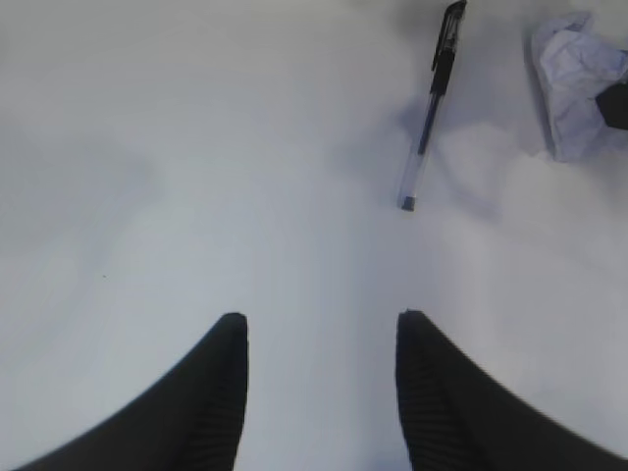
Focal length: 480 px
Looking through the gripper camera, what's the vertical distance between the gripper's aim line and the pen, in metres? Format: JSON Count down as positive.

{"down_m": -0.075}

How much left-right adjustment before the fingers are lined up with the pen, in metres? Format: JSON Positive means right.

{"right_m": 0.089}

Along the approach direction, how far must the gripper still advance to reach the pen, in metres? Format: JSON

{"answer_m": 0.257}

